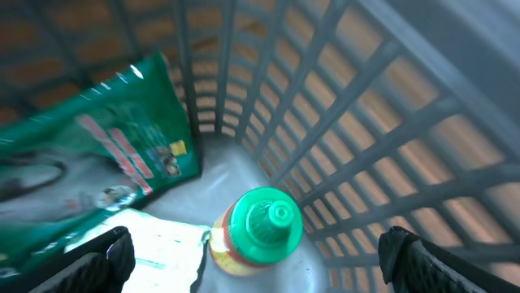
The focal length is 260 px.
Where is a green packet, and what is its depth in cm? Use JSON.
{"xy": [101, 150], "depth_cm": 19.9}
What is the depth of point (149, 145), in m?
0.22
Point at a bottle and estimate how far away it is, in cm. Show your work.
Position in the image: (257, 231)
Edges: (232, 204), (279, 261)
Size in pixels = √((279 - 232)² + (261 - 204)²) = 74 px
Real size ≈ 3.8 cm
Distance = focal length · real size / size in pixels = 260 · 3.8 / 74 = 13.4 cm
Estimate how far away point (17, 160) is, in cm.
16.5
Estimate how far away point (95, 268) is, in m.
0.07
